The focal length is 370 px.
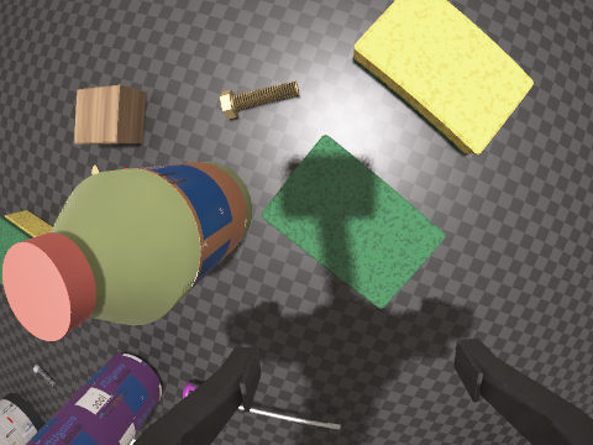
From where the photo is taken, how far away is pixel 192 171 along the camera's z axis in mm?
176

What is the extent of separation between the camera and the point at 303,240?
0.20 meters

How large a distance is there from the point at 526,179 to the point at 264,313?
20.0 centimetres

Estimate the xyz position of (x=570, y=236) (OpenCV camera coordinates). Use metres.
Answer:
(0.195, 0.010, 0.213)

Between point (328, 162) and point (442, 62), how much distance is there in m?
0.09

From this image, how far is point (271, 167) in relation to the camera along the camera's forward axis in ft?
0.75

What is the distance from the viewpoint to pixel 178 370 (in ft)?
0.87

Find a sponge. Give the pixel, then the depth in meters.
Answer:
(352, 223), 0.197 meters

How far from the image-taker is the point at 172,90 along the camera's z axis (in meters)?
0.23

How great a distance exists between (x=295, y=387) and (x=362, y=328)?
70 mm

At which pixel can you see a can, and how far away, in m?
[105, 406], 0.204 m

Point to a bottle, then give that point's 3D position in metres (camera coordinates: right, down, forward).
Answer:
[127, 246], at (-0.055, 0.008, 0.112)

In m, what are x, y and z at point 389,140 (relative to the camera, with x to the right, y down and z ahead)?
(0.057, -0.051, 0.217)

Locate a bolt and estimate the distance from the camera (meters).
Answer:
[255, 98], 0.210 meters

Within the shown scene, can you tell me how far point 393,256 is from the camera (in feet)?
0.65

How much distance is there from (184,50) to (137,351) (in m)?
0.23

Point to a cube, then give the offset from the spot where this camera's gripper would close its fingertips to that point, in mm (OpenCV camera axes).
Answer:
[109, 115], offset (-142, -125, 43)

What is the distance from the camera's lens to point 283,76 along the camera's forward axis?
0.22 meters

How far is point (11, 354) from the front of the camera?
294 mm
